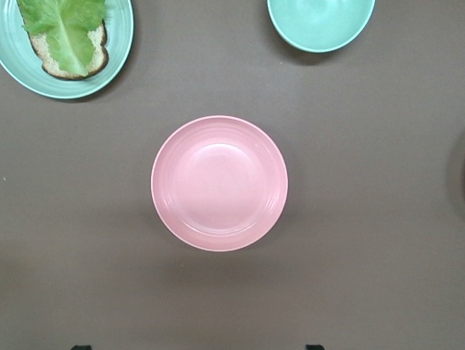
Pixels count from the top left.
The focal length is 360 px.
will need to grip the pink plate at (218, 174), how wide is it The breadth of the pink plate at (218, 174) is about 7.8 in.
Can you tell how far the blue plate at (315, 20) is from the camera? The estimated depth of the blue plate at (315, 20) from the camera is 18.9 in.
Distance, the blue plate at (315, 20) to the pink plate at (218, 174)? A straight line from the blue plate at (315, 20) to the pink plate at (218, 174) would be 9.7 in long.
